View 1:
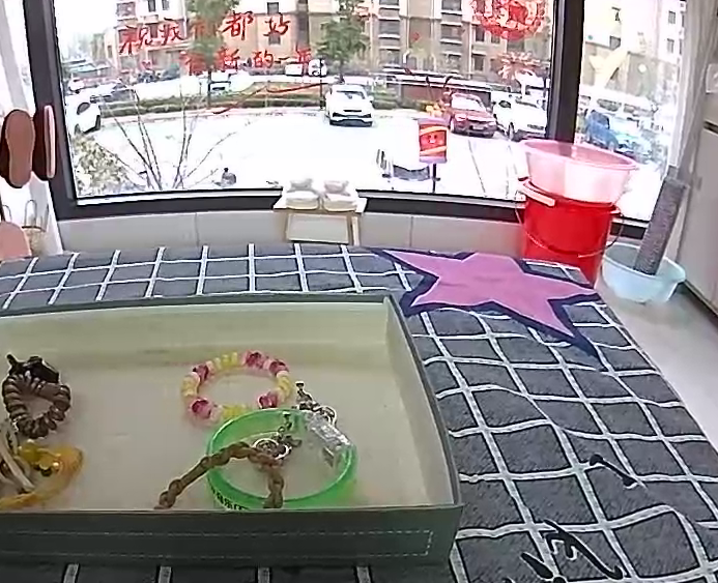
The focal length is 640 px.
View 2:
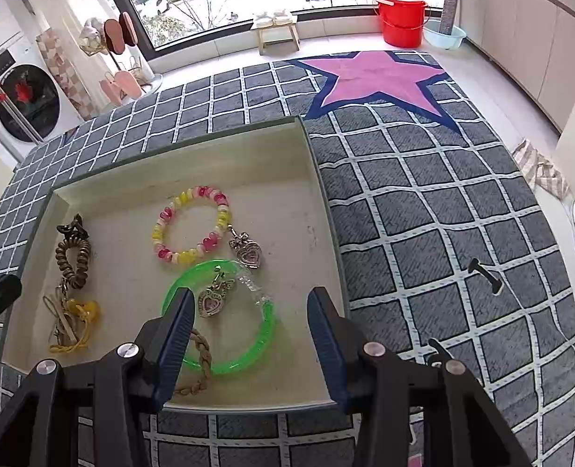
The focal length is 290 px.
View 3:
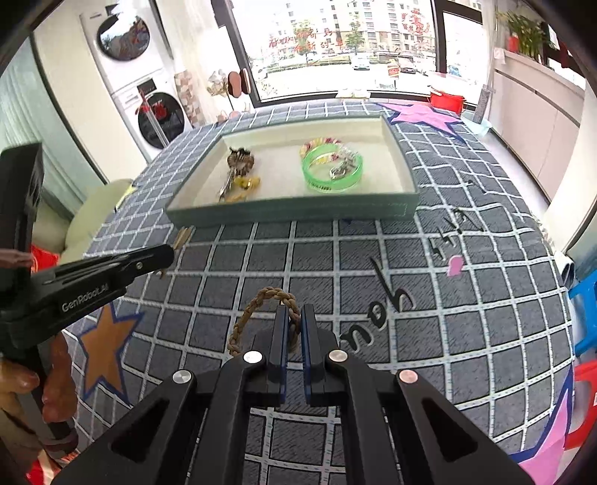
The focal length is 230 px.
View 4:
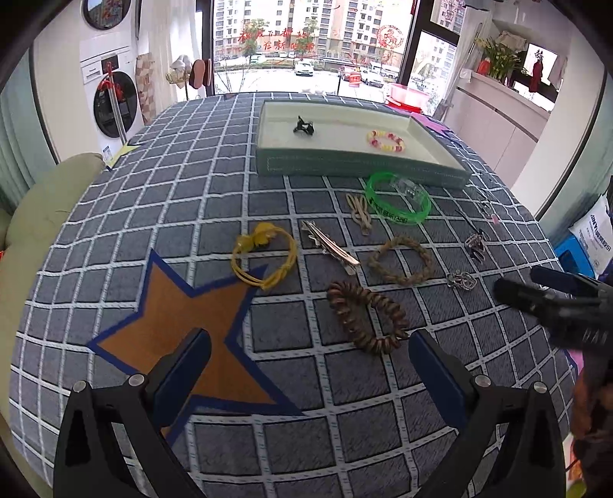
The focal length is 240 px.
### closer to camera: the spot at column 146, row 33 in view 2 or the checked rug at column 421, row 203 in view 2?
The checked rug at column 421, row 203 in view 2

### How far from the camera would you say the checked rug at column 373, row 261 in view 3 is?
Roughly 0.19 metres

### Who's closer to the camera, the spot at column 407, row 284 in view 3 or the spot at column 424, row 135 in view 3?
The spot at column 407, row 284 in view 3

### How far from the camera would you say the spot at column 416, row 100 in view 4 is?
Roughly 1.49 metres

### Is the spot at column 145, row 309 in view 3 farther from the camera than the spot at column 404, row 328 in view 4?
Yes

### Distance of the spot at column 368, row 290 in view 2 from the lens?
Roughly 0.18 metres

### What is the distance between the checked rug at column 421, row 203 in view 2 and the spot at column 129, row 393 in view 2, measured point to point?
Roughly 0.21 metres

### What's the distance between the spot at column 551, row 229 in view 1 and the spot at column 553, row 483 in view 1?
Roughly 1.75 metres

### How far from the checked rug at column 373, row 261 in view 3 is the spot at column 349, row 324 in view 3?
Roughly 0.06 metres

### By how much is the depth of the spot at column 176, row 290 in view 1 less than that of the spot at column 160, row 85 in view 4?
0.67 metres

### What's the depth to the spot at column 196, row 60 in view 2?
Roughly 1.68 metres

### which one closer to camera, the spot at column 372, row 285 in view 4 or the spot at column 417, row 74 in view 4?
The spot at column 372, row 285 in view 4

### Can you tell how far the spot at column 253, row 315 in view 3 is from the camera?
Roughly 0.19 metres

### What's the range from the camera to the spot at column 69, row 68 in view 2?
Roughly 1.22 metres

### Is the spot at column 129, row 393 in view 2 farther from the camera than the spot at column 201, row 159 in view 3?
No

